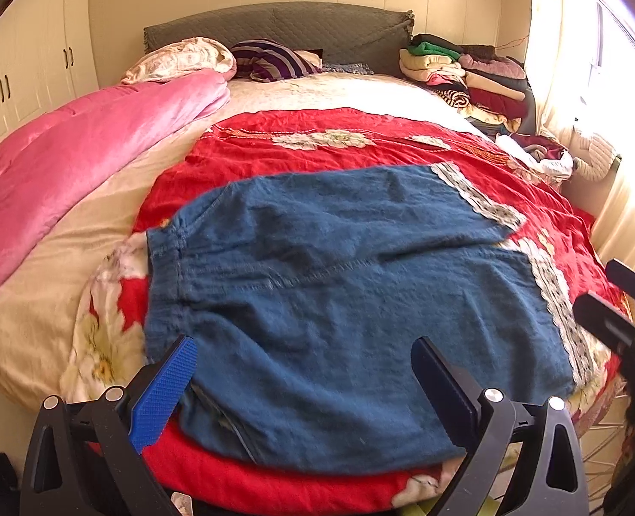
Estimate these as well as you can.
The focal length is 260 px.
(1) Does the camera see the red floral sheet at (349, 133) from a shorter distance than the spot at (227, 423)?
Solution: no
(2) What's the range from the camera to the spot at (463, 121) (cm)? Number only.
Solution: 80.0
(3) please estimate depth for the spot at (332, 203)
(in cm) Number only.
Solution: 33.6
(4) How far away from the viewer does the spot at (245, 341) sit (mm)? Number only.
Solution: 192
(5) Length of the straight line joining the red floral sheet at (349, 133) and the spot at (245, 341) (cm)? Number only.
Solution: 50.3
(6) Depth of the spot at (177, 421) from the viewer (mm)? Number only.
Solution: 155
